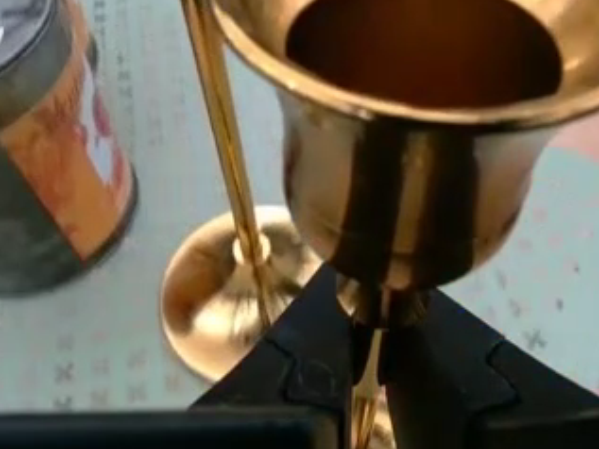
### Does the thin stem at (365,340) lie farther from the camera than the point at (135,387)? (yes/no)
no

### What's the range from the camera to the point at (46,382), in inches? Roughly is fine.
The point at (46,382) lies at roughly 8 inches from the camera.

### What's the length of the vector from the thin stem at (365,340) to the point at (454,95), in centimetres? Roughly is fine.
The 3D distance between the thin stem at (365,340) and the point at (454,95) comes to 4 centimetres.

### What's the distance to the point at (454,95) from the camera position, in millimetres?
The z-distance from the camera to the point at (454,95) is 85 millimetres.

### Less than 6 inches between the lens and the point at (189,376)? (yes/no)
no

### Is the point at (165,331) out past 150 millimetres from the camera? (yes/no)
yes

